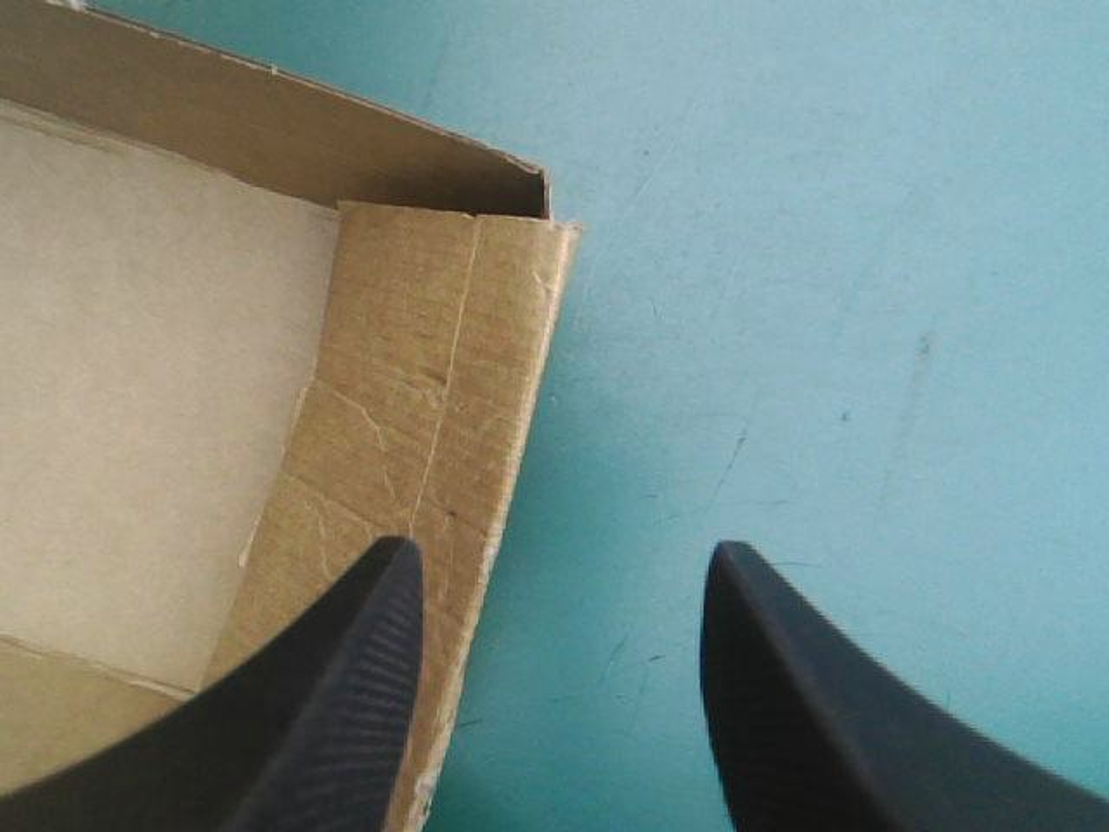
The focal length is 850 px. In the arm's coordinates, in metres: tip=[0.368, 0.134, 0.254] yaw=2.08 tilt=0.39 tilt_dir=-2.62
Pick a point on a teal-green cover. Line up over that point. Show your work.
Teal-green cover: at (832, 260)
Going straight down, the gripper lands at: (557, 483)
Error right in the image ≈ 0.095 m
Error up in the image ≈ 0.080 m
Image right, in the arm's axes = (cos(yaw), sin(yaw)) = (cos(2.08), sin(2.08)) = (-0.487, 0.873)
Image up, in the arm's axes = (-sin(yaw), cos(yaw)) = (-0.873, -0.487)
Move = error right × image right + error up × image up = 0.095 × (-0.487, 0.873) + 0.080 × (-0.873, -0.487) = (-0.116, 0.044) m
Goal = tip + move = (0.368, 0.134) + (-0.116, 0.044) = (0.252, 0.178) m
Length of the move = √((-0.116)² + 0.044²) = 0.124 m
Lined up before moving (within 0.02 m)? 0.124 ≥ 0.02, so no
